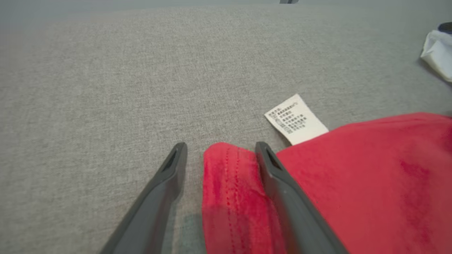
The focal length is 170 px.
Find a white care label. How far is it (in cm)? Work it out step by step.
Location: (296, 119)
Endpoints: (280, 104), (310, 139)
Apparent size = sqrt((310 - 280)**2 + (139 - 104)**2) = 46 px
Real size ~ 3.0 cm
Depth = focal length * real size / apparent size = 170 * 3.0 / 46 = 11.1 cm
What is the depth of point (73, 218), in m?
0.08
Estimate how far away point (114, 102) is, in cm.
11.4
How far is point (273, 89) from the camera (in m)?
0.13
